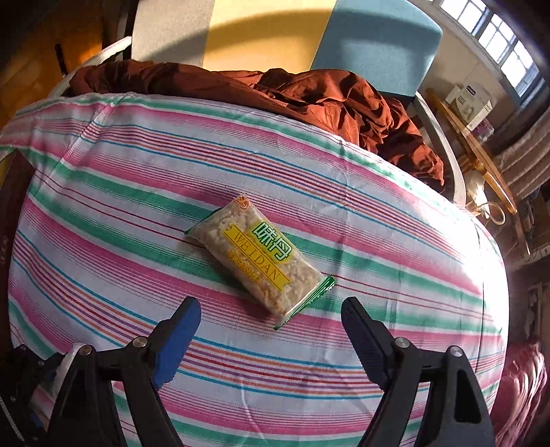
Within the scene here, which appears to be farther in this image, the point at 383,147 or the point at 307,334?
the point at 383,147

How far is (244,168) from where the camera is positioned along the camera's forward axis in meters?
0.199

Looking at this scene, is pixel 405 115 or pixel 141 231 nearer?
pixel 141 231

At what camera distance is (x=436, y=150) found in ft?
1.294

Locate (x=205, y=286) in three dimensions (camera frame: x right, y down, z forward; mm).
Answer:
(-50, 36, 154)

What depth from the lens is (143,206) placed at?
0.163 meters

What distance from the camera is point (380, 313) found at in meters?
0.175

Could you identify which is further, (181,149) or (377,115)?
(377,115)

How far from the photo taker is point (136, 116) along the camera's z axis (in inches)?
7.62

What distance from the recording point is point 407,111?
53.3cm

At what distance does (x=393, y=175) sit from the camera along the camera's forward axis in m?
0.245

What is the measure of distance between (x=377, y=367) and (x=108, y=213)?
8.88 inches

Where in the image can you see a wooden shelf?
(481, 155)

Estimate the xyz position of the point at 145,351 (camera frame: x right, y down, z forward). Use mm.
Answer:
(-49, 44, 64)

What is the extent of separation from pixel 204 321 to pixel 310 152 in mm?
203

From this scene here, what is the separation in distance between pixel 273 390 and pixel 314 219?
155 mm

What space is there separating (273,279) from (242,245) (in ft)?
0.107

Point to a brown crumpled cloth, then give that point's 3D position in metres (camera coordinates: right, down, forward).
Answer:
(309, 93), at (0.069, -0.258, 0.301)

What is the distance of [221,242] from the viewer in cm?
15.0
